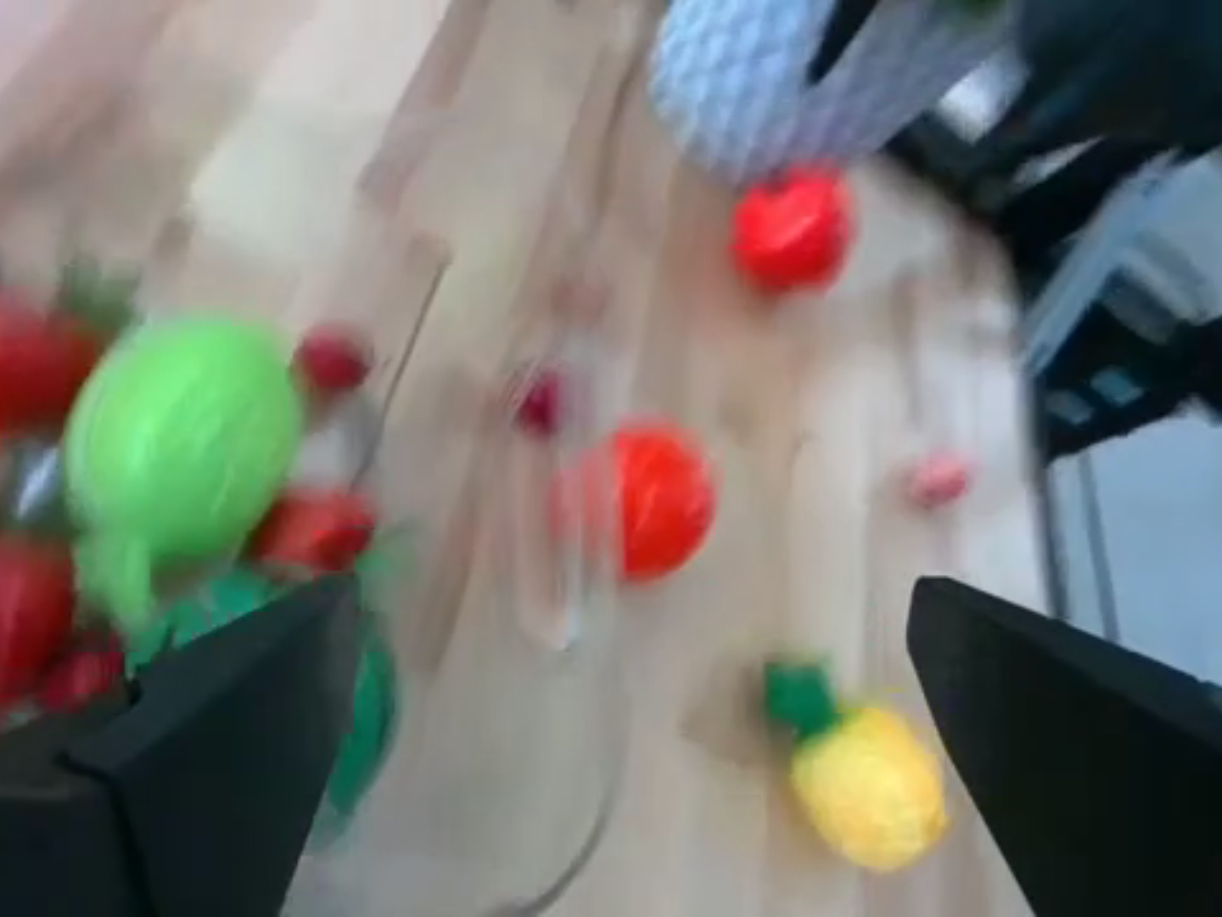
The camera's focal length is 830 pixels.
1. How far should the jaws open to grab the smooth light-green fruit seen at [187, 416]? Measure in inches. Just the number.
2.0
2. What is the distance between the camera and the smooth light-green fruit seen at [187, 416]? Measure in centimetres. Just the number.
18.9
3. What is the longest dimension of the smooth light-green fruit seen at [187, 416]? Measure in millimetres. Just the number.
72
